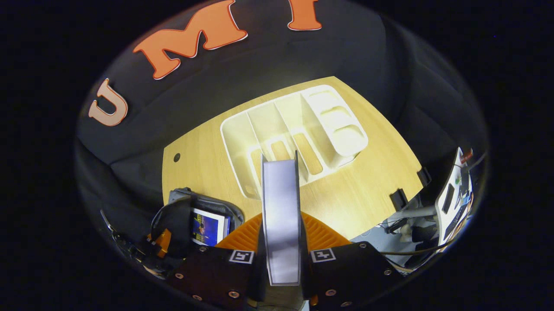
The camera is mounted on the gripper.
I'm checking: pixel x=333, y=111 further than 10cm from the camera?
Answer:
Yes
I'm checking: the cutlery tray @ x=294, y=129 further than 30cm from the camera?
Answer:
Yes
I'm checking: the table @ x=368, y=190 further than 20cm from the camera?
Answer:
Yes
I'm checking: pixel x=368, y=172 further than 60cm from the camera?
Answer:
No
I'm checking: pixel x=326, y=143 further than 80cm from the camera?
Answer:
No
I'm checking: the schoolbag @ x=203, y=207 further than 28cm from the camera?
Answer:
Yes
